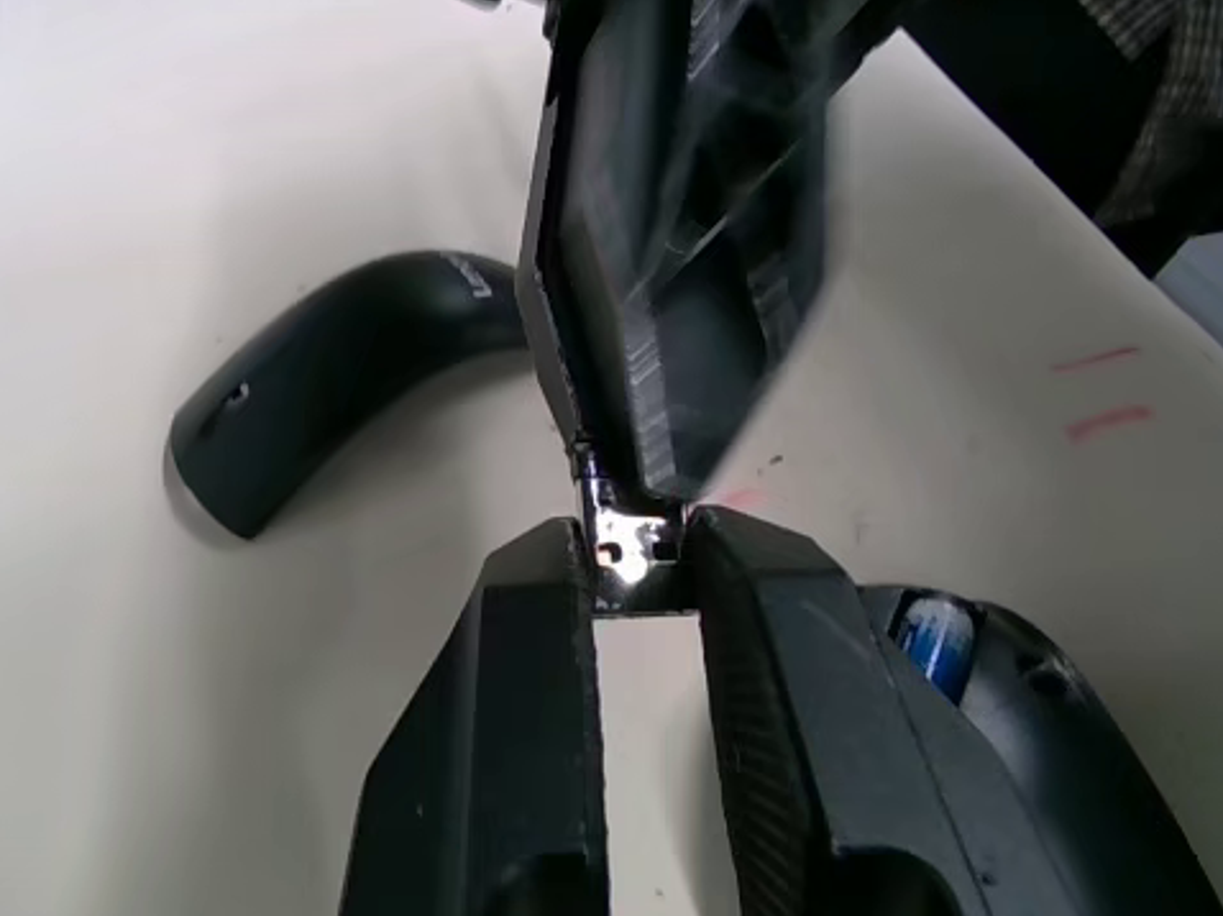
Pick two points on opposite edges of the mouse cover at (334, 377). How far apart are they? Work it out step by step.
True size ≈ 10.3 cm
Edges: (185, 482), (500, 262)
Size in the image = sqrt((500 - 185)^2 + (482 - 262)^2) = 384 px
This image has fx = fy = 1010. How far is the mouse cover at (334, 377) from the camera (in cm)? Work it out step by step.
Distance = focal length * true size / size in the image = 1010 * 10.3 / 384 = 27.1 cm
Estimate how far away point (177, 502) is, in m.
0.272
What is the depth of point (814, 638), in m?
0.073
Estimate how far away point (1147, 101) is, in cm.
76.5
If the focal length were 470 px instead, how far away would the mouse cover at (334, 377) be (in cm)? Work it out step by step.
Distance = focal length * true size / size in the image = 470 * 10.3 / 384 = 12.6 cm
